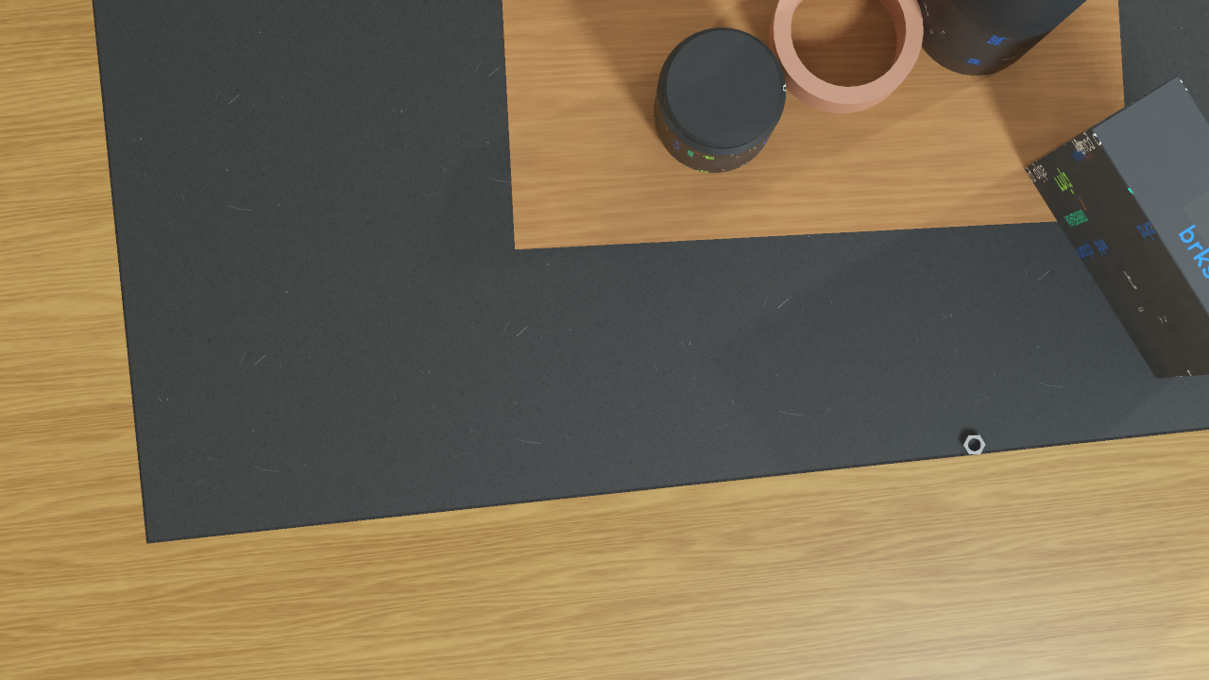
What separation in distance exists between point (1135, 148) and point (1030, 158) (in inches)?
8.68

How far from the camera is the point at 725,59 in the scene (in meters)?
1.465

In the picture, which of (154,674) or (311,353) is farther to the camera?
(154,674)

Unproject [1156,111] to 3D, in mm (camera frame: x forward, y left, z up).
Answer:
(1375, -323, 133)

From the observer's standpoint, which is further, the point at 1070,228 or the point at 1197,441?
the point at 1197,441

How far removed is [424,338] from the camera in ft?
5.215

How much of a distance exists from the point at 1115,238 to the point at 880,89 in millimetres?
188

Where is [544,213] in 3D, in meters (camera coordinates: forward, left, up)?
(1.592, 0.041, 0.085)

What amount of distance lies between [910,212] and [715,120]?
0.195 meters

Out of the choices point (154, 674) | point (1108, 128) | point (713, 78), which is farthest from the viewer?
point (154, 674)

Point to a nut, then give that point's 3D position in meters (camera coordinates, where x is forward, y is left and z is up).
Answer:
(979, 448), at (1.581, -0.252, -0.073)

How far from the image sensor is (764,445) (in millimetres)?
1587

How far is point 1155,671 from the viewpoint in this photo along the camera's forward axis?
2471mm

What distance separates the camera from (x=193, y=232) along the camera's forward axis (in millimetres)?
1592

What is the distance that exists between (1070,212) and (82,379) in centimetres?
127.9

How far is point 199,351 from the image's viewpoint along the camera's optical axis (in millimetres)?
1589

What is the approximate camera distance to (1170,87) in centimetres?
137.5

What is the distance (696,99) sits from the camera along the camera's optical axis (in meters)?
1.464
